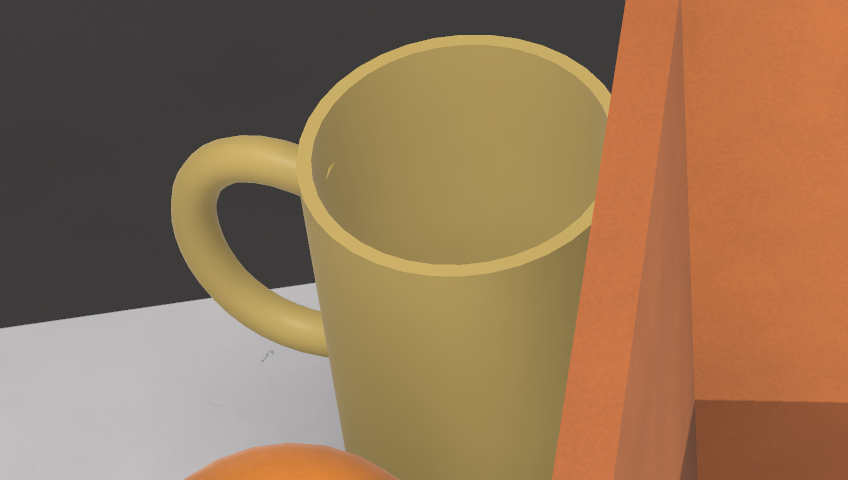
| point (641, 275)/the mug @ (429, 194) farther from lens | mug @ (429, 194) |
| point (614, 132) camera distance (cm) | 48.3 |
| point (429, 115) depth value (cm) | 62.6 |
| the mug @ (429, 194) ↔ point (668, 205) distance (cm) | 14.6 |
